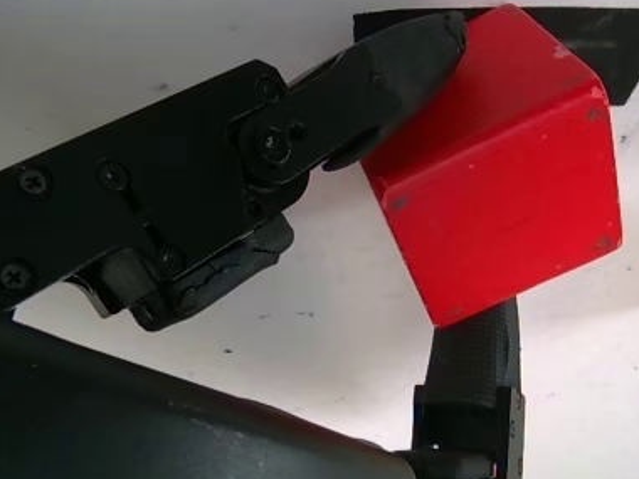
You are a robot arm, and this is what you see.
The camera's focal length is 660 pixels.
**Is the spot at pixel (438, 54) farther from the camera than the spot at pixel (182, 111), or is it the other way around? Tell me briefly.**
I'd go with the spot at pixel (438, 54).

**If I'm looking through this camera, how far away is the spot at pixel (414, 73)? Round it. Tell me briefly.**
Maybe 11 centimetres.

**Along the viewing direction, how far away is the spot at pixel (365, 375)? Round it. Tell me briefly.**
Around 27 centimetres.

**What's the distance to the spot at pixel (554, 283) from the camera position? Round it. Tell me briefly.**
26 centimetres.

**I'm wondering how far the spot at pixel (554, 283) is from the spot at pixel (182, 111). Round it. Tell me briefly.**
I'd say 20 centimetres.

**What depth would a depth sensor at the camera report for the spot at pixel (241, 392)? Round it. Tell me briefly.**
25 centimetres or so.

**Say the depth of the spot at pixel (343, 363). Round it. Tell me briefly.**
About 26 centimetres.

